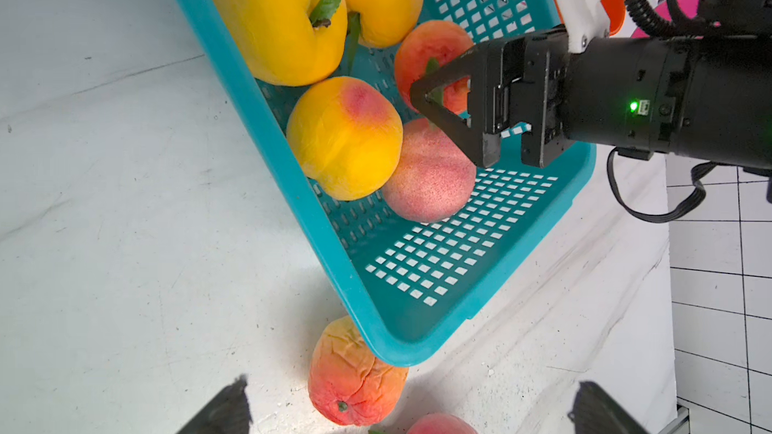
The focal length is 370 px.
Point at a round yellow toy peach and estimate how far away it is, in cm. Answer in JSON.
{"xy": [344, 125], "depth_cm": 22.7}
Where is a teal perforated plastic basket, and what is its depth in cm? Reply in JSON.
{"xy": [413, 276], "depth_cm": 25.9}
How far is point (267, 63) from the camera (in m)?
0.211
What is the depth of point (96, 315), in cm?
21.2
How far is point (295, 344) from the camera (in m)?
0.277
